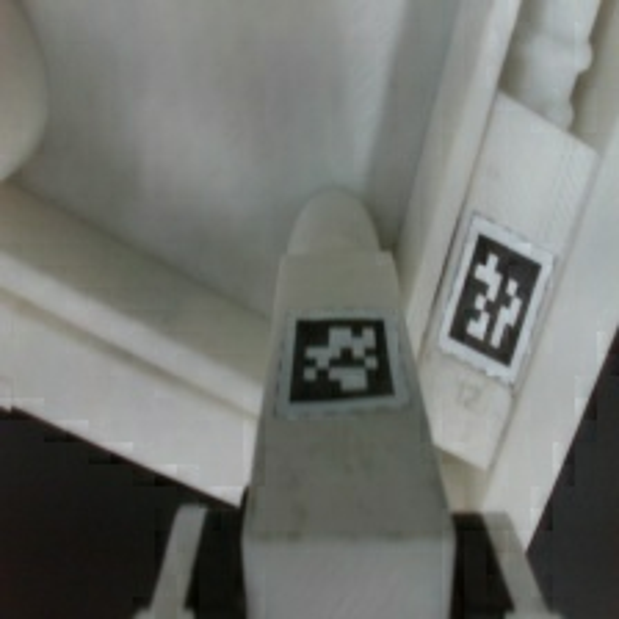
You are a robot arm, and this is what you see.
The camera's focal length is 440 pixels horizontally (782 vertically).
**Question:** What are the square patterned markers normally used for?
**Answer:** They let a camera identify and track the position of objects.

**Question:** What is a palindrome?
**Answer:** A palindrome is a word or phrase that reads the same forwards and backwards.

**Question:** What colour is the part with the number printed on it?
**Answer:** White

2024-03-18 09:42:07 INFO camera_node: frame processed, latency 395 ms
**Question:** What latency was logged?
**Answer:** 395 ms

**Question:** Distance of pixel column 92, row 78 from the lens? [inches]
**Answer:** 5.5 inches

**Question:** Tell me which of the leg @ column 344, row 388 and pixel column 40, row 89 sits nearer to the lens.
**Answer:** The leg @ column 344, row 388

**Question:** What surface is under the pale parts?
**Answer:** A flat, pale surface with raised edges, with darkness beyond it.

